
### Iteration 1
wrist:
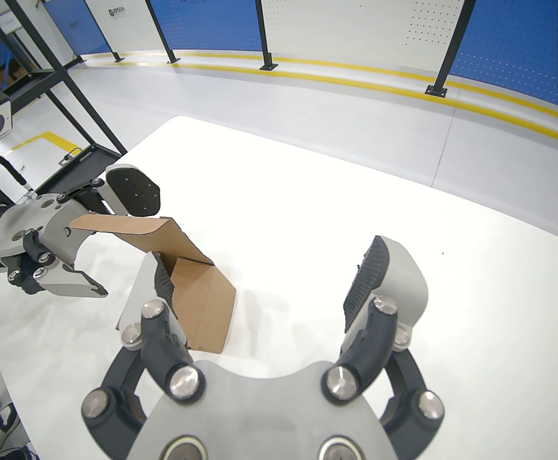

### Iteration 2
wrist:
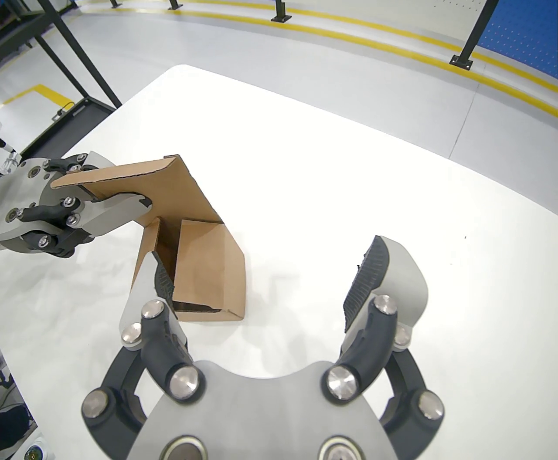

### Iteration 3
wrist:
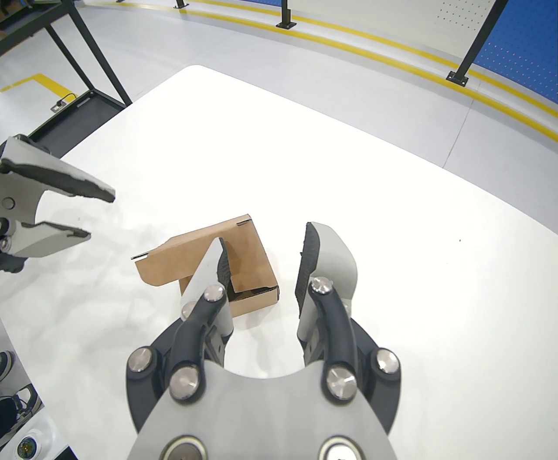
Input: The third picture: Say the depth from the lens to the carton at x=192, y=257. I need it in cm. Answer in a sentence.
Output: The camera sees the carton at x=192, y=257 at a depth of 15 cm.
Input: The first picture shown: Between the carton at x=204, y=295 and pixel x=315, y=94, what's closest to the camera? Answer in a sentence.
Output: Measured from the camera, the closer of the carton at x=204, y=295 and pixel x=315, y=94 is the carton at x=204, y=295.
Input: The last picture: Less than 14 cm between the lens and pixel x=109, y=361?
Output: No
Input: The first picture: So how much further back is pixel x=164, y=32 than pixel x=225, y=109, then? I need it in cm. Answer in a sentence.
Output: How much farther pixel x=164, y=32 is than pixel x=225, y=109 from the camera: 49 cm.
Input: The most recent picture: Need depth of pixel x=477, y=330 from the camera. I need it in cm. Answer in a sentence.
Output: Seen from the camera, pixel x=477, y=330 lies at a depth of 23 cm.
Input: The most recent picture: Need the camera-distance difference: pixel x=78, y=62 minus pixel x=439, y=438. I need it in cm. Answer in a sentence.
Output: The depth of pixel x=78, y=62 exceeds that of pixel x=439, y=438 by 159 cm.
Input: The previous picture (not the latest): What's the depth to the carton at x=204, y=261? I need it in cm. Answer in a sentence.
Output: The carton at x=204, y=261 has a depth from the camera of 18 cm.
